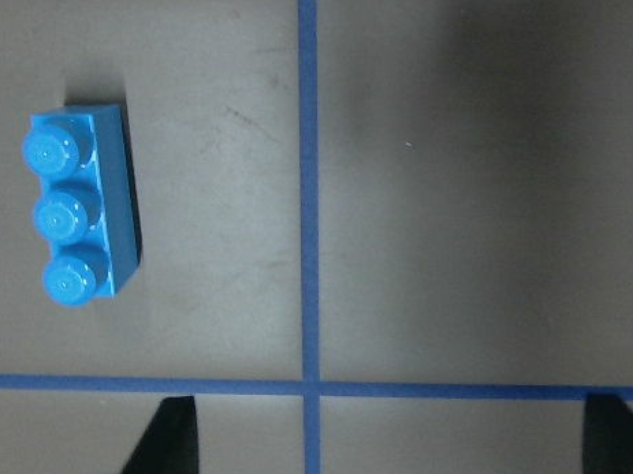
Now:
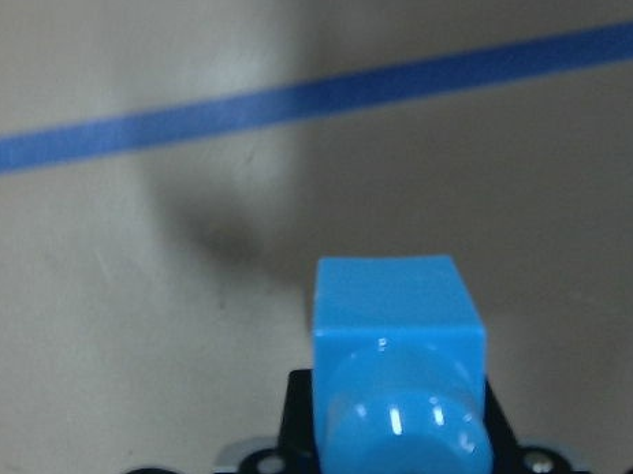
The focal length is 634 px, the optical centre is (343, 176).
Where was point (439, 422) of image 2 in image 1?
moved
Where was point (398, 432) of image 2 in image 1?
moved
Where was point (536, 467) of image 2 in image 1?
on the gripper
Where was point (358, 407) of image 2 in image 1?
moved
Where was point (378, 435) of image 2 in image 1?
moved
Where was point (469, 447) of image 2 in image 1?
moved
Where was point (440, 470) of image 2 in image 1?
on the gripper
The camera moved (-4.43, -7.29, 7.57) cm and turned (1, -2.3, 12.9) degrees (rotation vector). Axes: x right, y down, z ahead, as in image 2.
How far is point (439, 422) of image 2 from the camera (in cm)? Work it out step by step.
Match in image 1: it moved, so can't triangulate
Depth by eye: about 10.7 cm
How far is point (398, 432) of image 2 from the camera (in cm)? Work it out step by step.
Match in image 1: it moved, so can't triangulate
Depth by eye: about 10.6 cm
